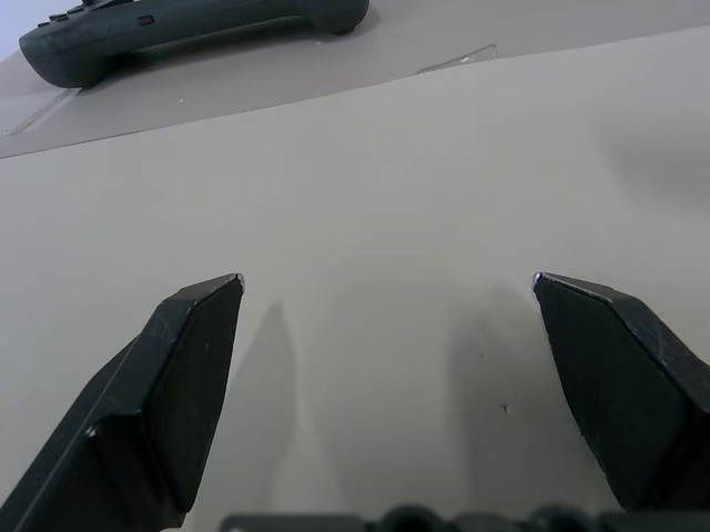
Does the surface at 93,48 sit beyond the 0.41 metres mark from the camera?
No
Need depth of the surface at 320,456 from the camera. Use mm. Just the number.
91
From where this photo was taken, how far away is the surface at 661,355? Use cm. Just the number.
6.4
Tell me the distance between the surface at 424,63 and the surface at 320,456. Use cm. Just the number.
19.3
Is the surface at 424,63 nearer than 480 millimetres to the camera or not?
Yes
